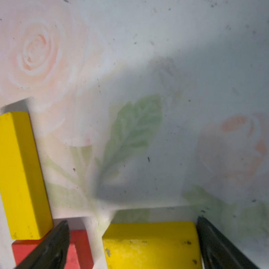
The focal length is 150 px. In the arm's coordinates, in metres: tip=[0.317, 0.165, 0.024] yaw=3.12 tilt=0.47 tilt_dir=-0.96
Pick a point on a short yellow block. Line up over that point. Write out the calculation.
Short yellow block: at (152, 244)
Going straight down, the gripper lands at: (133, 212)
Error right in the image ~ 0.016 m
Error up in the image ~ -0.007 m
Image right, in the arm's axes = (cos(yaw), sin(yaw)) = (cos(3.12), sin(3.12)) = (-1.000, 0.022)
Image up, in the arm's axes = (-sin(yaw), cos(yaw)) = (-0.022, -1.000)
Move = error right * image right + error up * image up = 0.016 * (-1.000, 0.022) + (-0.007) * (-0.022, -1.000) = (-0.016, 0.007) m
Target = tip + move = (0.317, 0.165) + (-0.016, 0.007) = (0.301, 0.172) m
Distance to move = sqrt((-0.016)**2 + 0.007**2) = 0.017 m
Already lined up (within 0.02 m)? 0.017 < 0.02, so yes
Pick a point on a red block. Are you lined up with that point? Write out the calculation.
Red block: at (78, 246)
Going straight down, the gripper lands at: (133, 212)
Error right in the image ~ -0.036 m
Error up in the image ~ -0.023 m
Image right, in the arm's axes = (cos(yaw), sin(yaw)) = (cos(3.12), sin(3.12)) = (-1.000, 0.022)
Image up, in the arm's axes = (-sin(yaw), cos(yaw)) = (-0.022, -1.000)
Move = error right * image right + error up * image up = -0.036 * (-1.000, 0.022) + (-0.023) * (-0.022, -1.000) = (0.037, 0.022) m
Target = tip + move = (0.317, 0.165) + (0.037, 0.022) = (0.354, 0.187) m
Distance to move = sqrt(0.037**2 + 0.022**2) = 0.043 m
Lined up (within 0.02 m)? 0.043 >= 0.02, so no
